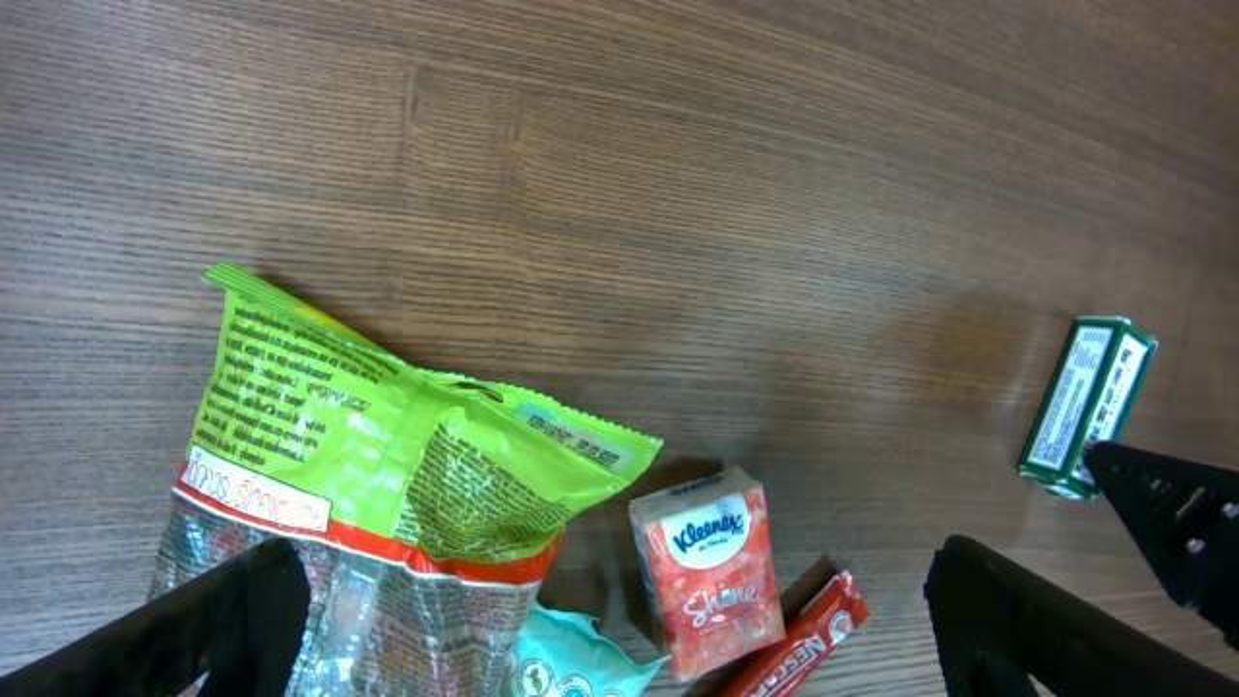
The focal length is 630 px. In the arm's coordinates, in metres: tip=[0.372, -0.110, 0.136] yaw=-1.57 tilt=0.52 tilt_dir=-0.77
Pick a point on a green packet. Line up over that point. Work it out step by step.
Green packet: at (419, 465)
Going straight down, the gripper lands at: (489, 427)
Gap right in the image ~ -0.021 m
Gap up in the image ~ -0.009 m
Image right, in the arm's axes = (cos(yaw), sin(yaw)) = (cos(-1.57), sin(-1.57)) = (0.001, -1.000)
Image up, in the arm's axes = (-sin(yaw), cos(yaw)) = (1.000, 0.001)
Move = gap right * image right + gap up * image up = -0.021 * (0.001, -1.000) + (-0.009) * (1.000, 0.001) = (-0.009, 0.021) m
Goal = tip + move = (0.372, -0.110) + (-0.009, 0.021) = (0.363, -0.089) m
Distance to move = sqrt((-0.009)**2 + 0.021**2) = 0.023 m
Lined up already (within 0.02 m)? 0.023 >= 0.02, so no
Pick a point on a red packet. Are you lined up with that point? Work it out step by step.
Red packet: at (699, 521)
Going straight down, the gripper lands at: (489, 427)
Gap right in the image ~ 0.083 m
Gap up in the image ~ -0.045 m
Image right, in the arm's axes = (cos(yaw), sin(yaw)) = (cos(-1.57), sin(-1.57)) = (0.001, -1.000)
Image up, in the arm's axes = (-sin(yaw), cos(yaw)) = (1.000, 0.001)
Move = gap right * image right + gap up * image up = 0.083 * (0.001, -1.000) + (-0.045) * (1.000, 0.001) = (-0.045, -0.083) m
Goal = tip + move = (0.372, -0.110) + (-0.045, -0.083) = (0.327, -0.193) m
Distance to move = sqrt((-0.045)**2 + (-0.083)**2) = 0.094 m
Lined up (within 0.02 m)? 0.094 >= 0.02, so no
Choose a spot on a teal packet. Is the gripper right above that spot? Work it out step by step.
Teal packet: at (566, 665)
Going straight down, the gripper lands at: (489, 427)
Gap right in the image ~ 0.030 m
Gap up in the image ~ -0.095 m
Image right, in the arm's axes = (cos(yaw), sin(yaw)) = (cos(-1.57), sin(-1.57)) = (0.001, -1.000)
Image up, in the arm's axes = (-sin(yaw), cos(yaw)) = (1.000, 0.001)
Move = gap right * image right + gap up * image up = 0.030 * (0.001, -1.000) + (-0.095) * (1.000, 0.001) = (-0.095, -0.030) m
Goal = tip + move = (0.372, -0.110) + (-0.095, -0.030) = (0.277, -0.140) m
Distance to move = sqrt((-0.095)**2 + (-0.030)**2) = 0.100 m
Lined up (within 0.02 m)? 0.100 >= 0.02, so no
